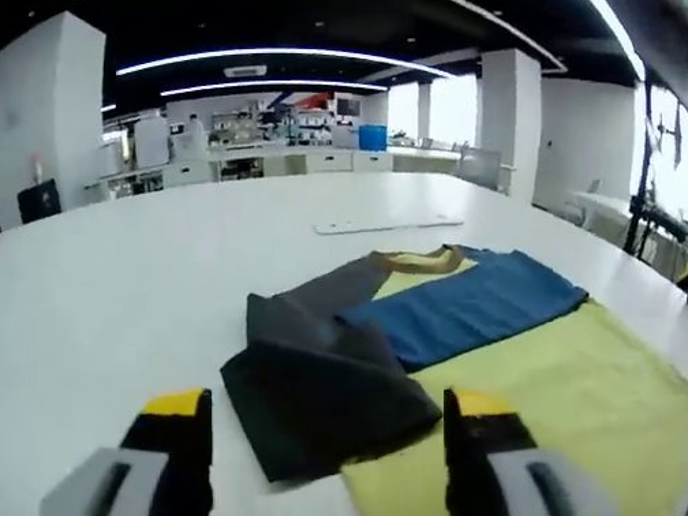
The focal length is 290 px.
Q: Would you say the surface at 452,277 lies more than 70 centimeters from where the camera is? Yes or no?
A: No
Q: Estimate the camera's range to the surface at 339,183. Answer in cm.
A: 83.9 centimeters
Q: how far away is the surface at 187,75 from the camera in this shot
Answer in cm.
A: 473.0 centimeters
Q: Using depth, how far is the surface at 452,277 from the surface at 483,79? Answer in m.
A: 5.089 meters
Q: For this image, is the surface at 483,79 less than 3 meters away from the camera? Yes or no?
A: No
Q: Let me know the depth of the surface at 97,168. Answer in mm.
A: 1660 millimeters
